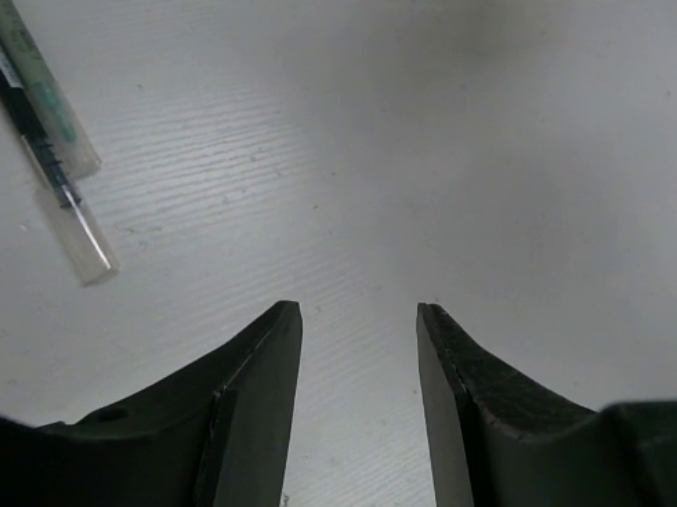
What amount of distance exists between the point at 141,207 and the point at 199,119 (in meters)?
0.05

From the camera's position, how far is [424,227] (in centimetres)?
29.9

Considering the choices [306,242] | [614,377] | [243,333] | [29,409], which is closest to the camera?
[243,333]

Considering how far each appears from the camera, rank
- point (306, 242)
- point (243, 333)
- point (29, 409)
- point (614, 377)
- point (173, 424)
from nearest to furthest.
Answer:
1. point (173, 424)
2. point (243, 333)
3. point (29, 409)
4. point (306, 242)
5. point (614, 377)

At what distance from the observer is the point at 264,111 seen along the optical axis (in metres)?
0.28

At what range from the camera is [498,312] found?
1.011 feet

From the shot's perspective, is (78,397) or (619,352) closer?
(78,397)

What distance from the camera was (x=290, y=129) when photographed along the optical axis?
0.28 metres

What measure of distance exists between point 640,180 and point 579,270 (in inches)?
3.73

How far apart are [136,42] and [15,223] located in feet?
0.32

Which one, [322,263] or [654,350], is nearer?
[322,263]

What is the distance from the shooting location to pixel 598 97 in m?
0.37

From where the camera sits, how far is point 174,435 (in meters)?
0.06

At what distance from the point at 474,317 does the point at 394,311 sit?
0.167 ft

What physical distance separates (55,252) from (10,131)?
5.3 centimetres

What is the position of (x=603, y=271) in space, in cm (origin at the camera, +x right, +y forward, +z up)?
(17.5, 34.4, -1.2)

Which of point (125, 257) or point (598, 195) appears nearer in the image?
point (125, 257)

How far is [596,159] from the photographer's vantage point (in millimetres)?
357

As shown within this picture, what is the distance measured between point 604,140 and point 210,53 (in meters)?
0.27

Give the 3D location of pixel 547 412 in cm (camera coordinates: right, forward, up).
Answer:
(2.8, 7.1, -2.2)

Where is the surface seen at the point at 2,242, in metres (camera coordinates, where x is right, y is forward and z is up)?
(-0.134, 0.225, 0.004)

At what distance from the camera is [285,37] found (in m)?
0.28

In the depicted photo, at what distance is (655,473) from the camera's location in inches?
1.18
